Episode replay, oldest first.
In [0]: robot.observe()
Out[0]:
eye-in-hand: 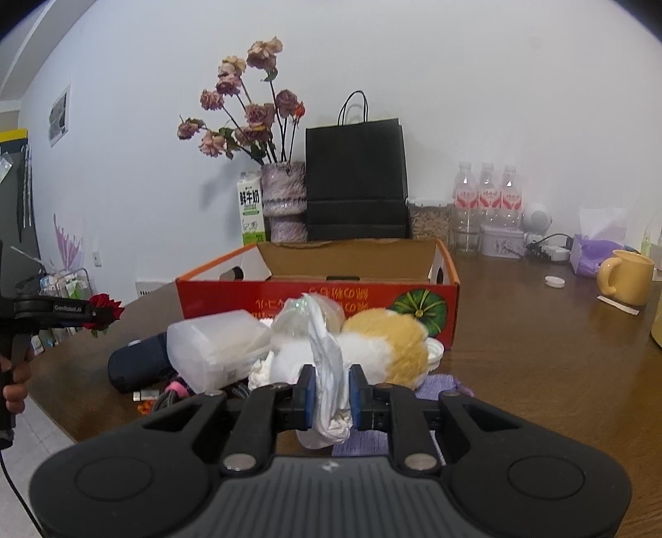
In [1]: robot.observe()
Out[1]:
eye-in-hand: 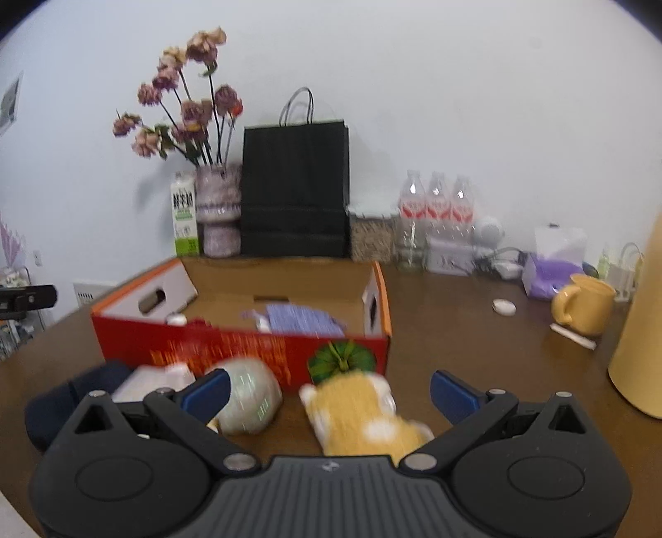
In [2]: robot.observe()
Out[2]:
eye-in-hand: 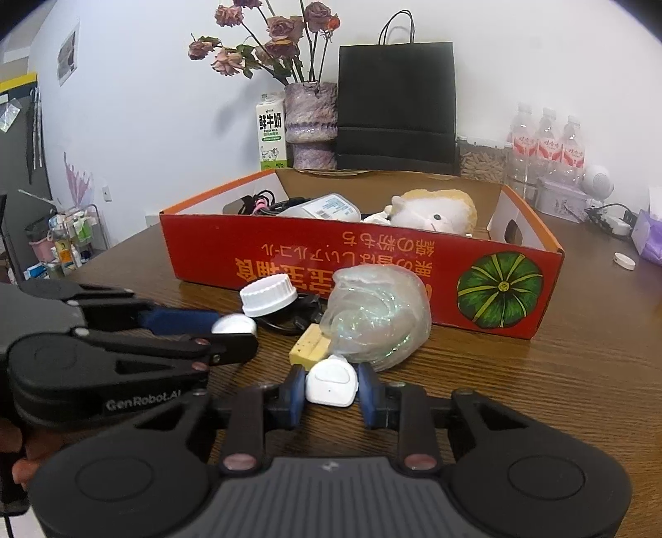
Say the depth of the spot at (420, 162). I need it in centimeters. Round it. 58 cm
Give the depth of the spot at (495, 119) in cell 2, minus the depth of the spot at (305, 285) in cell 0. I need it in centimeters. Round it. 23 cm
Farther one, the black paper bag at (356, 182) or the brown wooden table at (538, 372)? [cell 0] the black paper bag
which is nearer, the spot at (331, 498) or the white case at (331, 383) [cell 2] the spot at (331, 498)
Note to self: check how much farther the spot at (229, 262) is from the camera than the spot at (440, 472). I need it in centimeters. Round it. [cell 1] 43 cm
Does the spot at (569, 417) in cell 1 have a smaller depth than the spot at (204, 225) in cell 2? yep
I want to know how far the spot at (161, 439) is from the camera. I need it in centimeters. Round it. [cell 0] 6 cm
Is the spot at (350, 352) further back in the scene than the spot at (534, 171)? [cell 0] nope
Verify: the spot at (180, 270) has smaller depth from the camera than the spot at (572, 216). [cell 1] yep
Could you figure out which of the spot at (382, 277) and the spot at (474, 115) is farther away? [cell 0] the spot at (474, 115)
